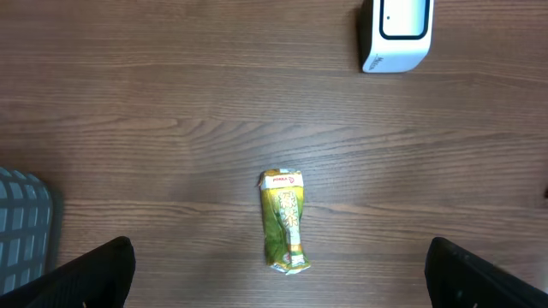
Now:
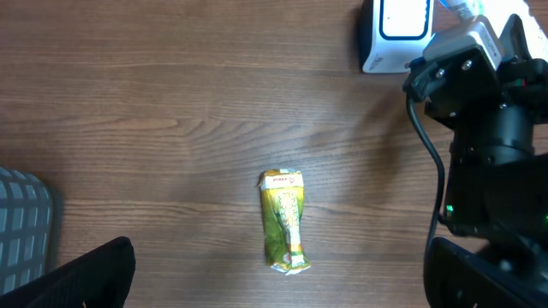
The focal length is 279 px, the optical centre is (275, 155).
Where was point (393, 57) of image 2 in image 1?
[393, 57]
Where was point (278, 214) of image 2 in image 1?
[278, 214]
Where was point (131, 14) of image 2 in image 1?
[131, 14]
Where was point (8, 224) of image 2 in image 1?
[8, 224]
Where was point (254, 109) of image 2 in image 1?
[254, 108]
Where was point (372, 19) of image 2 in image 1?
[372, 18]
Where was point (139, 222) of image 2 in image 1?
[139, 221]
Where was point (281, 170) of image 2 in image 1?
[281, 170]
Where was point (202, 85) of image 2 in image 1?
[202, 85]
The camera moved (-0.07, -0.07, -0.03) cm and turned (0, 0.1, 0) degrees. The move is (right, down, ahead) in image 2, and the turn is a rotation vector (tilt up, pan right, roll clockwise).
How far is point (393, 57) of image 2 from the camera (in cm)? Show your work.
Same point in image 1: (393, 57)
Lens distortion: small
Corrected for the turn = (393, 57) rotated by (0, -0.1, 0) degrees = (392, 57)
Disparity in x = 392 - 393 = -1 px, too small to triangulate
Depth by eye ≈ 40.6 cm
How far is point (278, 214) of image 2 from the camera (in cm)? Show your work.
Same point in image 1: (278, 214)
Lens distortion: small
Corrected for the turn = (278, 214) rotated by (0, -0.1, 0) degrees = (278, 214)
Disparity in x = 278 - 278 = 0 px, too small to triangulate
Depth by eye ≈ 36.4 cm
